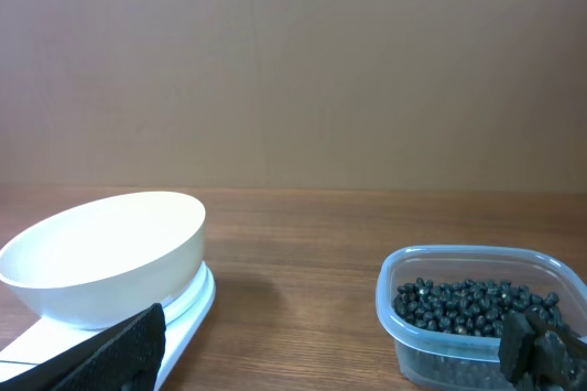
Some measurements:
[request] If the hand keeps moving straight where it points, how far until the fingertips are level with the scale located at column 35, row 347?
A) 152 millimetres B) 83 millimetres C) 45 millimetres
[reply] A) 152 millimetres
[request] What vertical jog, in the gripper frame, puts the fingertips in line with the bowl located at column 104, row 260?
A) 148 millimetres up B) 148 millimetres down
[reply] B) 148 millimetres down
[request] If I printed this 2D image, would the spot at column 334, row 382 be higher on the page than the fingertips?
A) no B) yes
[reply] A) no
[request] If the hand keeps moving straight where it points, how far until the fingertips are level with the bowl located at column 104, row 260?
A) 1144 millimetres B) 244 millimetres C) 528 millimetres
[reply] B) 244 millimetres
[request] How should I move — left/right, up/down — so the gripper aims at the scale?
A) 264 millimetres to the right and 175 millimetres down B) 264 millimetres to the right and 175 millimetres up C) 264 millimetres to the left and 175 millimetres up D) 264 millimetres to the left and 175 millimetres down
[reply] D) 264 millimetres to the left and 175 millimetres down
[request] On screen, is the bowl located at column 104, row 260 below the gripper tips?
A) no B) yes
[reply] A) no
